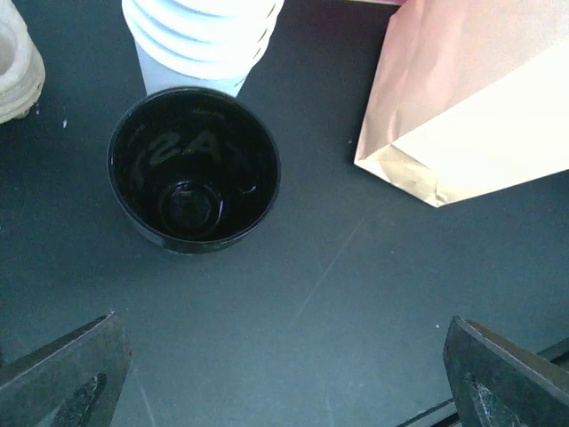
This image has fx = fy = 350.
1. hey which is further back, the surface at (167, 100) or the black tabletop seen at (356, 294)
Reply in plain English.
Checking the surface at (167, 100) against the black tabletop seen at (356, 294), the farther from the camera turns out to be the black tabletop seen at (356, 294).
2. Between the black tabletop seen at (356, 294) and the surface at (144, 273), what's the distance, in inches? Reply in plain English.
Between the black tabletop seen at (356, 294) and the surface at (144, 273), the distance is 7.2 in.
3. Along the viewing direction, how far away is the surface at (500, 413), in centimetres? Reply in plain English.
The surface at (500, 413) has a depth from the camera of 7.8 cm.
